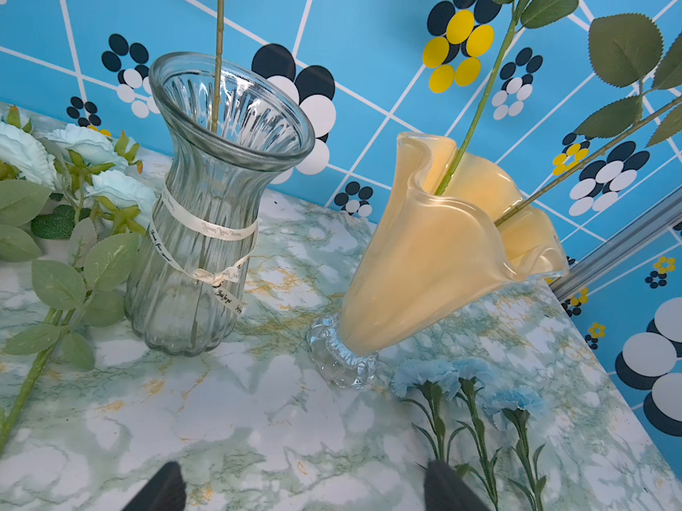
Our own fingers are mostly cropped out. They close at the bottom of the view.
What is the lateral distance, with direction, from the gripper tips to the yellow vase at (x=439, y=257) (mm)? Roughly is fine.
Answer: Right: 100 millimetres
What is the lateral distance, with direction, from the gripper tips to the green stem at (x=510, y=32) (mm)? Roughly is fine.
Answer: Right: 185 millimetres
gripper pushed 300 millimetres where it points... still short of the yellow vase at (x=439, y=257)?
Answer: Nope
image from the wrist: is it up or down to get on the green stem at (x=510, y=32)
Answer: Up
